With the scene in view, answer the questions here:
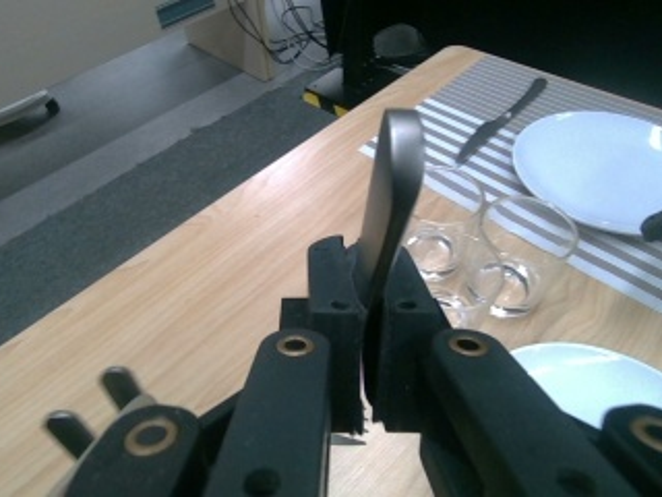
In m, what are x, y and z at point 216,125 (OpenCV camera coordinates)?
(-0.422, -0.451, 1.615)

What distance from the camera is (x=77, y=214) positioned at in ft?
4.41

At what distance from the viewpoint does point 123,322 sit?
0.41 m

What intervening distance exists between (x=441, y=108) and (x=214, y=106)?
1.29 meters

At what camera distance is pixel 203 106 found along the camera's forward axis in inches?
66.86

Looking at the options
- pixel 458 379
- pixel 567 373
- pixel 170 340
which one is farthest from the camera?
pixel 170 340

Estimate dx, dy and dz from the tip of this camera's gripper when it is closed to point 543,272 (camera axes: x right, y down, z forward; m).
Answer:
(0.173, 0.014, 0.272)

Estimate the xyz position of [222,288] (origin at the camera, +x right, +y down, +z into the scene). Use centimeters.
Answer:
(-10.6, 3.9, 43.0)

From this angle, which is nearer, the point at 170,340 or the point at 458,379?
the point at 458,379

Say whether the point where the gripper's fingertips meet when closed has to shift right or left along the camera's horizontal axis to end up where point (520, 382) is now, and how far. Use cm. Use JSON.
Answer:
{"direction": "right", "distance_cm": 2.2}

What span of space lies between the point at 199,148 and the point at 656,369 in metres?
1.44

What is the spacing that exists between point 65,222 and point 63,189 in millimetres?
165

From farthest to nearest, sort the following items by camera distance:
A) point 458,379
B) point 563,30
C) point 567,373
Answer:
1. point 563,30
2. point 567,373
3. point 458,379

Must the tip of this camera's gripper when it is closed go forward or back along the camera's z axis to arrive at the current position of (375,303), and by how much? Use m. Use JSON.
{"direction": "back", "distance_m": 0.028}

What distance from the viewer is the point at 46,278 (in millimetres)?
1186

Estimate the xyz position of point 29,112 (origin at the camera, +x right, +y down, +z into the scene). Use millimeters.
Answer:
(-1202, -542, 1708)

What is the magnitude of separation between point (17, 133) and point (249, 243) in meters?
1.67

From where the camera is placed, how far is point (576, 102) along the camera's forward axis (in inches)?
23.88

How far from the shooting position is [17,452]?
1.100 feet

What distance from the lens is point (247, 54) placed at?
5.856 ft

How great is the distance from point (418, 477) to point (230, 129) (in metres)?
1.47

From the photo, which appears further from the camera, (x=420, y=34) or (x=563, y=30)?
(x=420, y=34)

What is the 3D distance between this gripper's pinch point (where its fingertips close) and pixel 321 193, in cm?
40.4

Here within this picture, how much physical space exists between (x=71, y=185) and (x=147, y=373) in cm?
130.5

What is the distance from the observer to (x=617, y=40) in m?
0.80

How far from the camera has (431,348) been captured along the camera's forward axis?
0.07 m

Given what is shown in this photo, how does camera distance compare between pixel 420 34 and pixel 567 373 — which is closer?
pixel 567 373
